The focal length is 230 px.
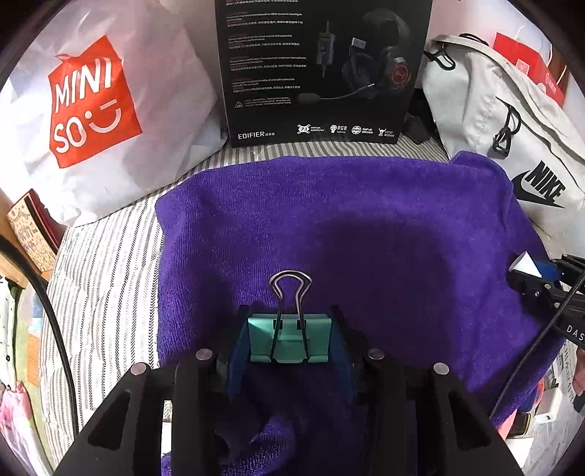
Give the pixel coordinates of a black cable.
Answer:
(55, 322)

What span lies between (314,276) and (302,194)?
59 millimetres

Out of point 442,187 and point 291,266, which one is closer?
point 291,266

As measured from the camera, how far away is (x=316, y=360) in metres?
0.107

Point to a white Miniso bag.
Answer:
(91,109)

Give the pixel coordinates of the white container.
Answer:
(525, 264)

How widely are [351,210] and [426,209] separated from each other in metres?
0.077

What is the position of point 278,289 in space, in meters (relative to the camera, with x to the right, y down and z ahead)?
(-0.006, 0.021, 0.134)

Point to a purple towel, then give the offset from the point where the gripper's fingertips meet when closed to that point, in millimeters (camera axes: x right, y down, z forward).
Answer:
(347, 226), offset (43, -55, 29)

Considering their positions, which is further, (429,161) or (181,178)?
(181,178)

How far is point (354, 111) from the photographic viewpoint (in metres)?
0.203

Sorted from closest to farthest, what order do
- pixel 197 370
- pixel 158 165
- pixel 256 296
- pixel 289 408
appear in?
pixel 197 370 → pixel 289 408 → pixel 256 296 → pixel 158 165

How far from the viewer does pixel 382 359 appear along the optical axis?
6.9 cm

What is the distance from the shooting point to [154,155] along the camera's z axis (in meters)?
0.150

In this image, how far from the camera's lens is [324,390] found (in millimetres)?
103

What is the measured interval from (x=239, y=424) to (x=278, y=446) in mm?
25

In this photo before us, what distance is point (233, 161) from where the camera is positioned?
0.214m

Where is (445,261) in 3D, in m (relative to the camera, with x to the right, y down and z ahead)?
(0.123, 0.006, 0.146)

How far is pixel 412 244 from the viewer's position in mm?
154

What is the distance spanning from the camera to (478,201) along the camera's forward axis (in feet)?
0.580

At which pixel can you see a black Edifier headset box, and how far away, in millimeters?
[322, 69], 159 millimeters

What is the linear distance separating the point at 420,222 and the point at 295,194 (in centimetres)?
10.7

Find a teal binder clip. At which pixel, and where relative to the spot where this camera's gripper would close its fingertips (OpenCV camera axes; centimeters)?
[291,339], offset (0.1, 0.7, -2.7)
